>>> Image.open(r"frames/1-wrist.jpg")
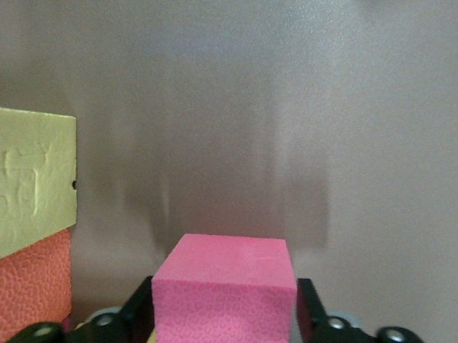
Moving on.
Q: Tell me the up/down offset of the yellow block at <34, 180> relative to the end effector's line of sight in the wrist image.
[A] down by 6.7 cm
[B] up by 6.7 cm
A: [B] up by 6.7 cm
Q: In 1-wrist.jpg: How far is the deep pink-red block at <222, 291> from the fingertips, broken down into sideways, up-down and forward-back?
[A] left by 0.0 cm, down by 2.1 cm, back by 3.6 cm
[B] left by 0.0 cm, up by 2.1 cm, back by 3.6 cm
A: [B] left by 0.0 cm, up by 2.1 cm, back by 3.6 cm
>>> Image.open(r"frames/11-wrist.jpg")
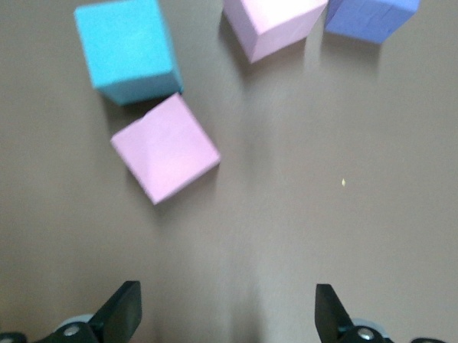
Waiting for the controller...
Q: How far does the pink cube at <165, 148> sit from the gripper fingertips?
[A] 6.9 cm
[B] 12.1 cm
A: [B] 12.1 cm
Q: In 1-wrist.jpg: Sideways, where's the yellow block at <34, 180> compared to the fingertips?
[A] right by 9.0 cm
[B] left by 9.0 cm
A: [B] left by 9.0 cm
